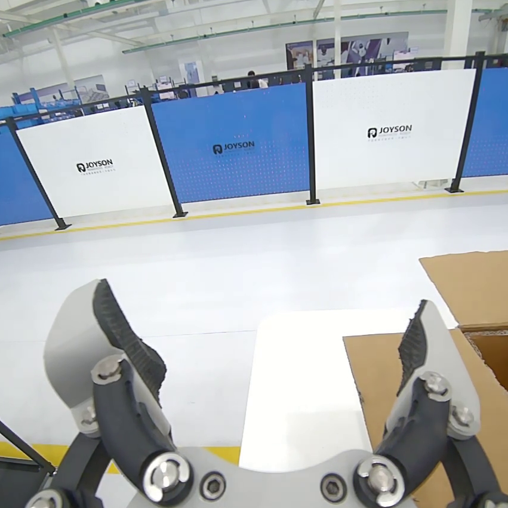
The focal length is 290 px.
Q1. From where this photo was taken, how far away is the fence panels?
A: 256 cm B: 1180 cm C: 550 cm D: 119 cm
A1. A

Q2. i wonder if the fence panels is wider than 140 cm
A: No B: Yes
A2. A

Q3. Next: overall length of the fence panels.
A: 137 cm B: 73 cm
A3. A

